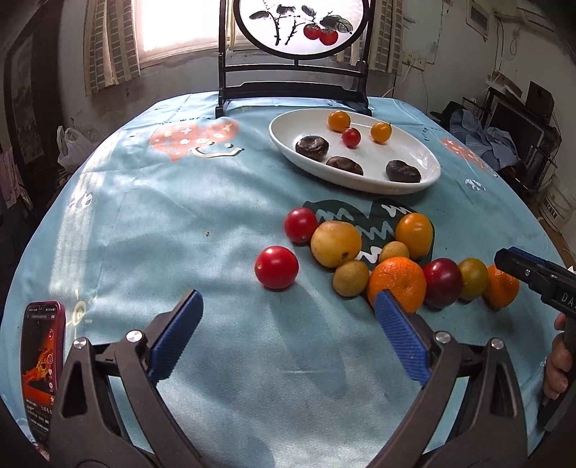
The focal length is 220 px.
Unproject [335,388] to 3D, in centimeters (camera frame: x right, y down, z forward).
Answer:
(2.9, 10.0, 10.9)

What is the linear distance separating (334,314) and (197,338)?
9.6 cm

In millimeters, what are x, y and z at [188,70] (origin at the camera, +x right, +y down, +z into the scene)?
(-496, -789, 817)

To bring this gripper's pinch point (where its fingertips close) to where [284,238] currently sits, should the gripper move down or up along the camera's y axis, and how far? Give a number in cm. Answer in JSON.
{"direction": "up", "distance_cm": 2.6}

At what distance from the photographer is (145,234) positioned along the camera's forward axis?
0.180 m

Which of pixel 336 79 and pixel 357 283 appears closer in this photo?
pixel 357 283

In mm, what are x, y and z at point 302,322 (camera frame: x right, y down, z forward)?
(10, 64, 141)

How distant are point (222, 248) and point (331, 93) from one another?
486mm

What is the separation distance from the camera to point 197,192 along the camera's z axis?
0.224m

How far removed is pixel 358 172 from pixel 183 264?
0.641 ft

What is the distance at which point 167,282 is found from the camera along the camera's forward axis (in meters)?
0.152

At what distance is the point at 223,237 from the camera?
0.621 feet

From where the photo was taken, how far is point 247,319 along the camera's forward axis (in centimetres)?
14.0

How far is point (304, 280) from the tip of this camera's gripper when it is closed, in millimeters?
37

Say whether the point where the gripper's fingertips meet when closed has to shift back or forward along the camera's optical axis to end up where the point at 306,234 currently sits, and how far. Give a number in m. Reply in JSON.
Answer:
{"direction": "forward", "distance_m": 0.050}

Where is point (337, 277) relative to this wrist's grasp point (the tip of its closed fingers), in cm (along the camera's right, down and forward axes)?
(3.5, 0.0, 2.0)

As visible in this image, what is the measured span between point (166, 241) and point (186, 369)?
0.114 m

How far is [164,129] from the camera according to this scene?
1.080 ft

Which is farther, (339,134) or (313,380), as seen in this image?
(339,134)

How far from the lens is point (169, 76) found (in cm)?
80.9

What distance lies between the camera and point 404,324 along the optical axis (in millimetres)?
77

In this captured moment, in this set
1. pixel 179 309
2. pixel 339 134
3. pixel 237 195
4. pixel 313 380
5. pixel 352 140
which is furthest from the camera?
pixel 339 134

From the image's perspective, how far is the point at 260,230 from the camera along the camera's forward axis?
0.197 metres

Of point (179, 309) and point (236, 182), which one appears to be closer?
point (179, 309)

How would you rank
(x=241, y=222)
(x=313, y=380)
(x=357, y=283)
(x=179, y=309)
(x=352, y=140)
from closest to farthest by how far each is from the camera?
(x=179, y=309), (x=313, y=380), (x=357, y=283), (x=241, y=222), (x=352, y=140)

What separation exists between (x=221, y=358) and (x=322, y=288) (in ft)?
0.289

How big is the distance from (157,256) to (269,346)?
0.393ft
